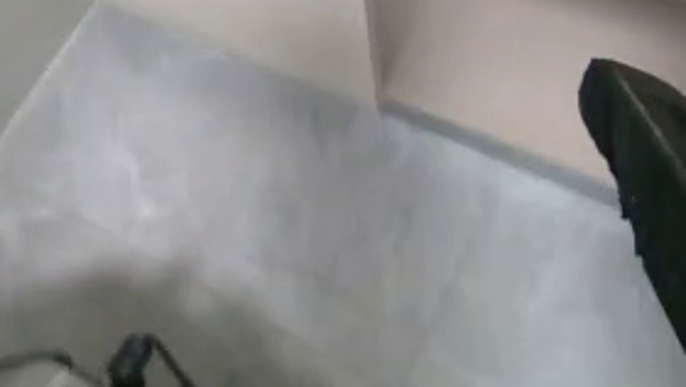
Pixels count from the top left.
Can you tell how far point (474, 94) is from the camera? -> 76.4cm
distance from camera to point (273, 99)? -> 91.0cm
How far is point (613, 356) from where the picture was taken? -> 80.0cm
